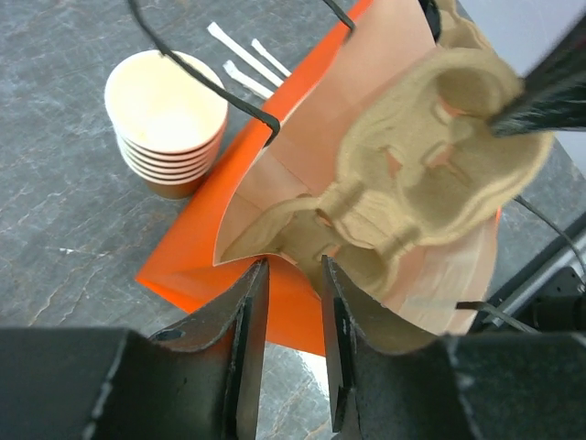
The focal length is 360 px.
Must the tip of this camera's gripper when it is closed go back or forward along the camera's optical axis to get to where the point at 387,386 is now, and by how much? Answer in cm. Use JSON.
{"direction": "back", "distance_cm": 9.8}

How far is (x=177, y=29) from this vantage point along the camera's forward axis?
470 mm

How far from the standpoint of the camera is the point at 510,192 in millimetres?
211

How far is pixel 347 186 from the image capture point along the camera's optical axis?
0.202 meters

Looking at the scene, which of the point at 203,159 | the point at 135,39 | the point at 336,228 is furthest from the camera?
the point at 135,39

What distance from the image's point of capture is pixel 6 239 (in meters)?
0.354

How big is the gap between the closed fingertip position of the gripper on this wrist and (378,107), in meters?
0.090

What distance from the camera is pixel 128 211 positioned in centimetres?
39.3

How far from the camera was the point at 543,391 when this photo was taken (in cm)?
3.0

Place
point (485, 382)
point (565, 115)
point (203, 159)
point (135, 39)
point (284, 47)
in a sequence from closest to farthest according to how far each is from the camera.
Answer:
1. point (485, 382)
2. point (565, 115)
3. point (203, 159)
4. point (135, 39)
5. point (284, 47)

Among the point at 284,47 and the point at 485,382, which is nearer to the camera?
the point at 485,382

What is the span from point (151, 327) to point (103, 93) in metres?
0.277

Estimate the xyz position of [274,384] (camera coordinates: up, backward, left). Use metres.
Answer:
(-0.177, -0.387, 0.026)

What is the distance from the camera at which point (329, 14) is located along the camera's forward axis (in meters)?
0.552

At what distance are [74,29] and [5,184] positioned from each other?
8.17 inches

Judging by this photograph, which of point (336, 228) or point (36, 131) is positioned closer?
point (336, 228)

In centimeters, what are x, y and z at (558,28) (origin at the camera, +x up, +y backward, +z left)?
(31.4, -58.0, -42.5)

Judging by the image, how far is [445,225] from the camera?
22.5cm

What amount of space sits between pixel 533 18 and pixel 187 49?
1.881 feet

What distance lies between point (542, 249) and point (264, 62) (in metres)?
0.501

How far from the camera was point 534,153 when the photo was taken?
0.196m

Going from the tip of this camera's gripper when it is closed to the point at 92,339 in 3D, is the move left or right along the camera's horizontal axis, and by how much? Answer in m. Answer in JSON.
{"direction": "left", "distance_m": 0.018}

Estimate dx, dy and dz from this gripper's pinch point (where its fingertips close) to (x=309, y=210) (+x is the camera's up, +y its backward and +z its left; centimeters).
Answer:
(2.5, -7.2, -0.8)

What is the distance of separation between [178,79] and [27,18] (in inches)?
11.56

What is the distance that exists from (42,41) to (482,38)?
24.53 inches

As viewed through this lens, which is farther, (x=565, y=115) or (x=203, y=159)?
(x=203, y=159)

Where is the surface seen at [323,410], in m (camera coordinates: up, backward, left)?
(-0.209, -0.395, -0.028)
